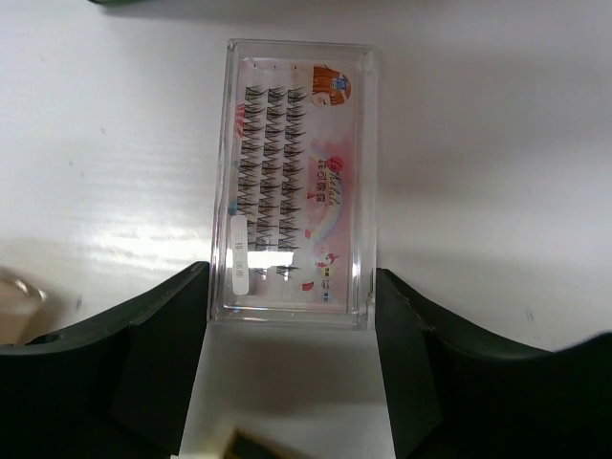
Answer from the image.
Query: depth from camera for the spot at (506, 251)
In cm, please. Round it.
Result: 16
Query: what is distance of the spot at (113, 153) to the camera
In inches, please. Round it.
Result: 6
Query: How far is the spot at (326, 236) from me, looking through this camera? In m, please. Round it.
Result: 0.16
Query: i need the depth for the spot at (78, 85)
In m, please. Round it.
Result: 0.16
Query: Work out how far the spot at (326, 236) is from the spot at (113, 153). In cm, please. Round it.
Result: 10
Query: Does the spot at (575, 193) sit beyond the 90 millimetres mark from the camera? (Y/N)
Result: Y
